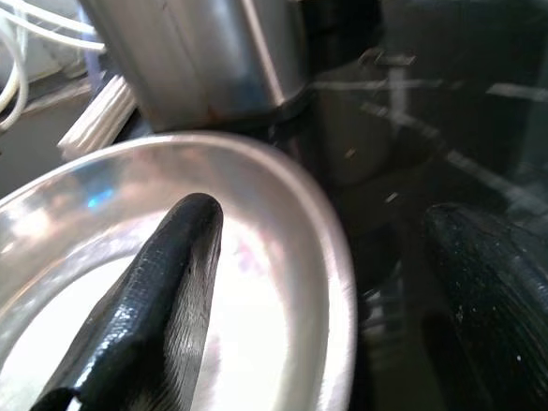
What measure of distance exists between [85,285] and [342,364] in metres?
0.13

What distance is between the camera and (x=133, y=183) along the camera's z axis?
7.40 inches

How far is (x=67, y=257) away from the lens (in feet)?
0.60

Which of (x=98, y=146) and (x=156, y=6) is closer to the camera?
(x=156, y=6)

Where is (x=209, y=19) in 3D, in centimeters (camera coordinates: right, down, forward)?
(-3.3, -9.4, 18.5)

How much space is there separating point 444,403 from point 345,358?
0.117 ft

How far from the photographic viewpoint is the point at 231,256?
0.492 feet

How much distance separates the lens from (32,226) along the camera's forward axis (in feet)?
0.60

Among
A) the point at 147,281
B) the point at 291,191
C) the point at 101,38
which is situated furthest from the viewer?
the point at 101,38

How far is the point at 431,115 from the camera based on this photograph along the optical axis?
0.19 meters

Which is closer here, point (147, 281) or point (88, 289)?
point (147, 281)

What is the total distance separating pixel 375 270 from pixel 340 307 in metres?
0.04

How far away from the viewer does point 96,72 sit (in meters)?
0.36

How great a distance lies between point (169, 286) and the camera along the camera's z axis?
0.06 metres

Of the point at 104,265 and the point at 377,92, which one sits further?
the point at 377,92

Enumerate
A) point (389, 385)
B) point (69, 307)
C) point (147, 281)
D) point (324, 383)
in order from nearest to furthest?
point (147, 281) < point (324, 383) < point (389, 385) < point (69, 307)

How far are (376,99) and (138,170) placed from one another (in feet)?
0.44

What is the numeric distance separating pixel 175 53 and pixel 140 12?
2.5cm

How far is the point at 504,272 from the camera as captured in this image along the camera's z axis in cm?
6.5

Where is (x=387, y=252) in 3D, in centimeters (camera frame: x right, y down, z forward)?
(4.1, 1.7, 13.6)

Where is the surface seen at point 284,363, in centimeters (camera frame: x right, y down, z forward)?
(0.3, 4.9, 11.5)

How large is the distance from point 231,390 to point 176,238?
66 mm

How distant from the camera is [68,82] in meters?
0.40
